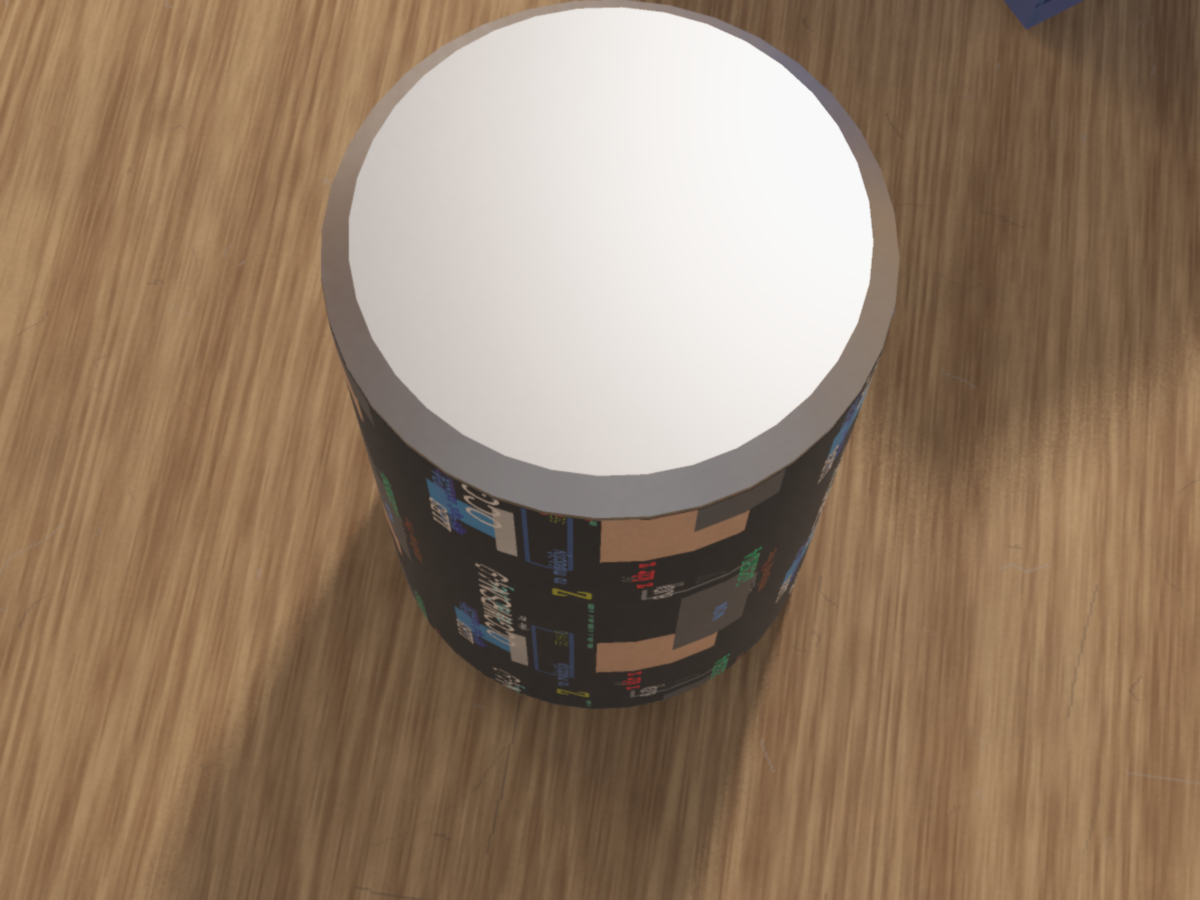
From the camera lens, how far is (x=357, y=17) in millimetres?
374

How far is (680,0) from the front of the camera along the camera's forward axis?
376mm

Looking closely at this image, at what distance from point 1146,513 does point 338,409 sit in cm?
14.9

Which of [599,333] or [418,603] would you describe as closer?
[599,333]

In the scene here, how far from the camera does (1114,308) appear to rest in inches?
13.89

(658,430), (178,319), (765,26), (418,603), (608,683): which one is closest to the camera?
(658,430)

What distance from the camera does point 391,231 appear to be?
0.23m

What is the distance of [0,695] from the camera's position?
324 millimetres

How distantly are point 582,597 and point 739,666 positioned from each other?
0.254 ft

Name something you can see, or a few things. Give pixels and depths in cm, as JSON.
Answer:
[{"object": "can", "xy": [606, 337], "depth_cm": 22.9}]

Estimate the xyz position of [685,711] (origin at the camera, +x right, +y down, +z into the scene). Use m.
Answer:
(0.015, 0.046, 0.324)

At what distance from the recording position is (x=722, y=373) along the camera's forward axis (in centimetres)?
22.7

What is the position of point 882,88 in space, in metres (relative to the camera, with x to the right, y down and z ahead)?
(0.056, -0.072, 0.370)

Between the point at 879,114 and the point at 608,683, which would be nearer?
the point at 608,683

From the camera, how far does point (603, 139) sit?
0.24m

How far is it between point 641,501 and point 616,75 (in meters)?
0.06

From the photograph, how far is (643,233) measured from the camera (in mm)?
234
